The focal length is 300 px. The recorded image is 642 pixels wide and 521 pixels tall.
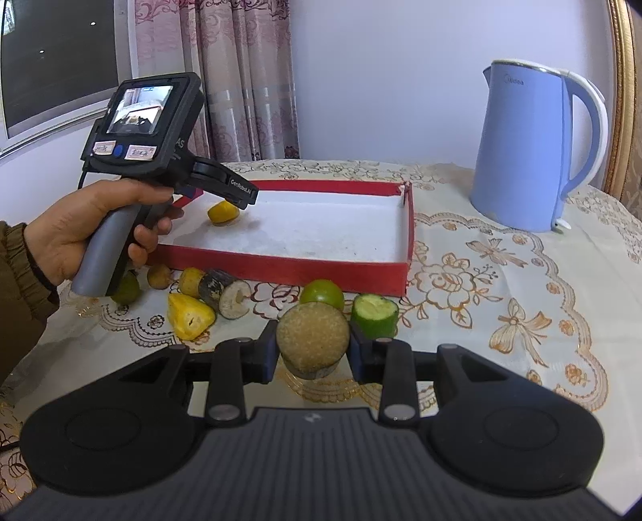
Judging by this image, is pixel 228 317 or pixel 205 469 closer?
pixel 205 469

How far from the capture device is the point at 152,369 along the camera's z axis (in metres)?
0.07

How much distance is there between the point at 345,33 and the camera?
3.125 ft

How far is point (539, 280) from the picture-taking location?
245 mm

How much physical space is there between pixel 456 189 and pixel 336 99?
880mm

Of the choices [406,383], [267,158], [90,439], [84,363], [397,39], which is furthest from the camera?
[267,158]

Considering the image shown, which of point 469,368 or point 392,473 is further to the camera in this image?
point 469,368

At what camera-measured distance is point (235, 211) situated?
1.263 feet

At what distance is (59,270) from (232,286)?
0.14 metres

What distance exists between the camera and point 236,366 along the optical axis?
79mm

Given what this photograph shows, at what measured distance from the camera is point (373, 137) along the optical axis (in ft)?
3.68

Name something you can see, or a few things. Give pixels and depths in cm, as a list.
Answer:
- dark cut stem (225, 293): 22.8 cm
- blue kettle (534, 148): 28.8 cm
- tray (281, 269): 25.8 cm
- yellow wedge (189, 317): 21.5 cm
- round brown cut fruit (312, 339): 11.4 cm

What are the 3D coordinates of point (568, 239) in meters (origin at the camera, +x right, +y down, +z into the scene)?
(0.365, -0.021, 0.308)

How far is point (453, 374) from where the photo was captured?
0.226ft

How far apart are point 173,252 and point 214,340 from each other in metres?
0.12

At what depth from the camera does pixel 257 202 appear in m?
0.43

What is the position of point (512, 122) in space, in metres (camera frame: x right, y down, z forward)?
(0.261, -0.170, 0.296)

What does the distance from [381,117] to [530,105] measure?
0.87m
